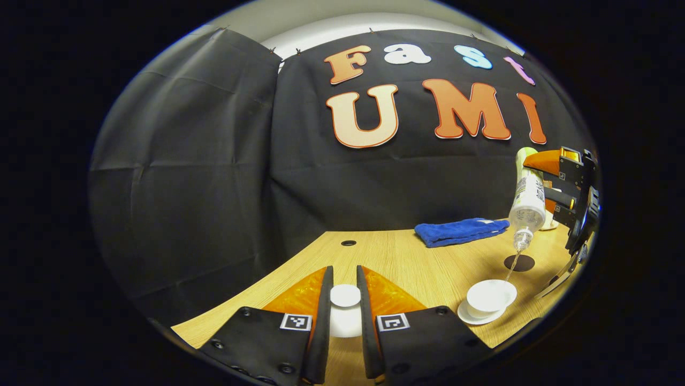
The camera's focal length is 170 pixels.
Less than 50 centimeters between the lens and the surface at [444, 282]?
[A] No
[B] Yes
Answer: B
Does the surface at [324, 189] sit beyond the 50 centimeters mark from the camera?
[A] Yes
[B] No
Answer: A
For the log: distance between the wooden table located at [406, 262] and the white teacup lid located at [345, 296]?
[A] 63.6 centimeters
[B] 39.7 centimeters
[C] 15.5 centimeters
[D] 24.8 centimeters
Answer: B
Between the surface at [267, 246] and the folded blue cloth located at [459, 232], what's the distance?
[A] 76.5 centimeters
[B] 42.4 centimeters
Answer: A
